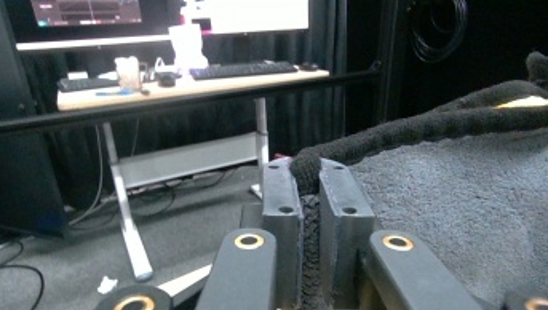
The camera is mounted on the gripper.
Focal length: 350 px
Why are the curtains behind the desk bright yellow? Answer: The curtains behind the desk are dark, not bright yellow.
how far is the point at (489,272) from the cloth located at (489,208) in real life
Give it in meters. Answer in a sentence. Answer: A straight line from the cloth located at (489,208) to the point at (489,272) would be 0.03 m long.
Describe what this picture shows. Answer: A gripper holds the dark edge of a grey fabric item, with a desk carrying screens and keyboards in the background.
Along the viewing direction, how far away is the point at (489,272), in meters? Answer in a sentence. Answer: The camera sees the point at (489,272) at a depth of 0.13 m.
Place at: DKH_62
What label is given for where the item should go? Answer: DKH_62
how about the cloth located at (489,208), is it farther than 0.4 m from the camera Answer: no
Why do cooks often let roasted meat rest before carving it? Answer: Resting helps the meat hold on to its juices when it is cut.
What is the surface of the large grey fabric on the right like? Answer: It looks soft and fuzzy, with a slightly speckled texture.
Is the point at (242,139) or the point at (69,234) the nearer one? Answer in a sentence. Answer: The nearer to the camera, of the point at (242,139) and the point at (69,234), is the point at (69,234).
